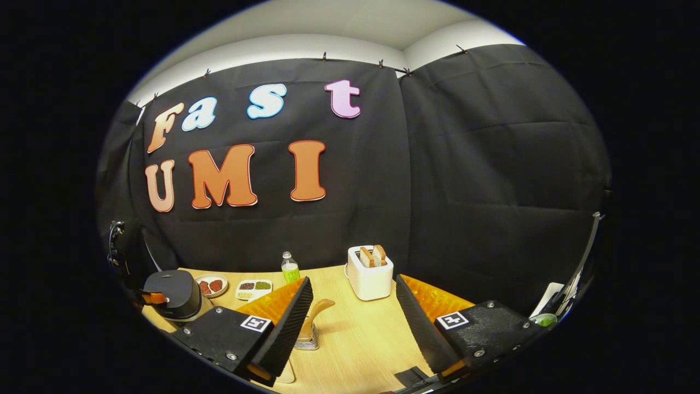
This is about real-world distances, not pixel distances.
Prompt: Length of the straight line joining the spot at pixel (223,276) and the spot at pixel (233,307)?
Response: Around 11.8 in.

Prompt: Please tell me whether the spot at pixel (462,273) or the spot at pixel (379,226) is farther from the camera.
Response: The spot at pixel (379,226).

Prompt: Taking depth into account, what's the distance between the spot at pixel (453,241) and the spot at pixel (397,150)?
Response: Around 23.9 in.

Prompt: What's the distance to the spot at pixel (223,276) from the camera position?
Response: Around 25.0 in.

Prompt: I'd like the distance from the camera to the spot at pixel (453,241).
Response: Around 27.4 in.

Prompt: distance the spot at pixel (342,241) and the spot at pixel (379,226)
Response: Around 8.6 in.

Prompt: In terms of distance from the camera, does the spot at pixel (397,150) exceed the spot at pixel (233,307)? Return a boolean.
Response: True

